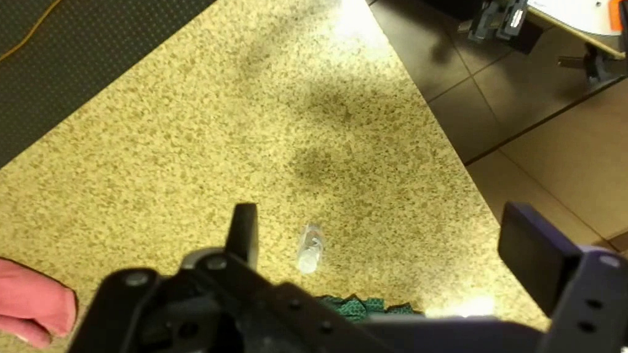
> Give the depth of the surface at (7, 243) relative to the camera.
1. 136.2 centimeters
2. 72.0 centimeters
2
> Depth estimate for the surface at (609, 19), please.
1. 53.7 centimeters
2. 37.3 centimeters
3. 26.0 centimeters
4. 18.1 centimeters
1
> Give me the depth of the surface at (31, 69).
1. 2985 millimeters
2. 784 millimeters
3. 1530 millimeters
3
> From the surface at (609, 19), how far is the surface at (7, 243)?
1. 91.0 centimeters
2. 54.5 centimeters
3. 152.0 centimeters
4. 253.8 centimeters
1
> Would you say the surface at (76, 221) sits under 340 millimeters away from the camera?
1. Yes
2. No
2
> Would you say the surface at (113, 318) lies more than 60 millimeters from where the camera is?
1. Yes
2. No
1
